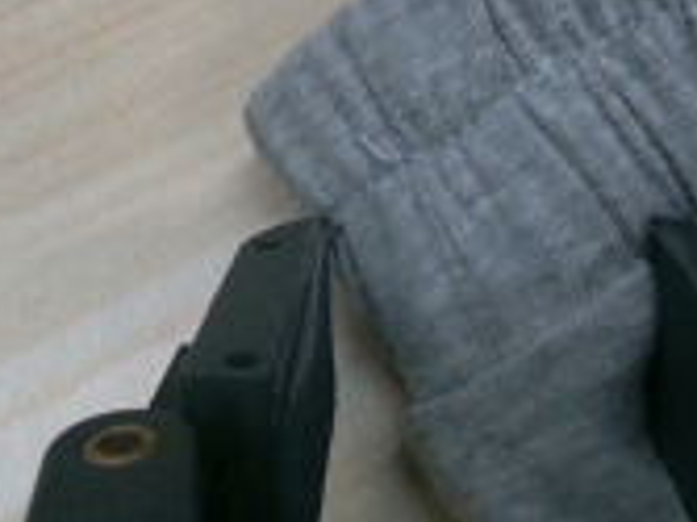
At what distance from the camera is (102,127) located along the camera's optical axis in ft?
0.427

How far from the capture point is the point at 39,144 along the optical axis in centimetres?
12.9

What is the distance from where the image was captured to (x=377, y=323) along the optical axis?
10.1cm

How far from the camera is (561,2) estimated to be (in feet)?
0.369

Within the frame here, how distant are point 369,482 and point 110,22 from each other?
0.075m

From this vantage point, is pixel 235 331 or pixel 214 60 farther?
pixel 214 60

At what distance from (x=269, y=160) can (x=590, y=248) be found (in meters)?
0.041

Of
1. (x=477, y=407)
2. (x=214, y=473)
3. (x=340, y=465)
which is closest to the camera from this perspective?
(x=214, y=473)

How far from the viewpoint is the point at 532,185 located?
101 millimetres

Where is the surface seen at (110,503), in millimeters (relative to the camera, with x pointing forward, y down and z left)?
(64, 16, 16)

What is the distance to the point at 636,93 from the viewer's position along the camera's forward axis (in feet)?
0.353

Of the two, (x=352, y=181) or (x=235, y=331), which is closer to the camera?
(x=235, y=331)

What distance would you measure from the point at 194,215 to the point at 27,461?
3.8 centimetres

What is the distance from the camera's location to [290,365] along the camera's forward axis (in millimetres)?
77

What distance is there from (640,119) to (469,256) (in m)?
0.028

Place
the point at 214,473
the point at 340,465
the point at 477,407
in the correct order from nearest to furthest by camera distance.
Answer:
the point at 214,473
the point at 477,407
the point at 340,465

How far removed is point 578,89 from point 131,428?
0.217 ft

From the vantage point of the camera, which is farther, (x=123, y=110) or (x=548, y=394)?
(x=123, y=110)

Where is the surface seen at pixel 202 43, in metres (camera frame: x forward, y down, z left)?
(0.134, -0.032, 0.021)

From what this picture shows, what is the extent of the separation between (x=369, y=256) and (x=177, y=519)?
1.82 inches

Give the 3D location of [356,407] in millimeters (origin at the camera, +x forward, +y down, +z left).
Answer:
(107, 17, -1)

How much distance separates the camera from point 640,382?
9.6cm

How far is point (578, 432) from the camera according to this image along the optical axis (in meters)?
0.095
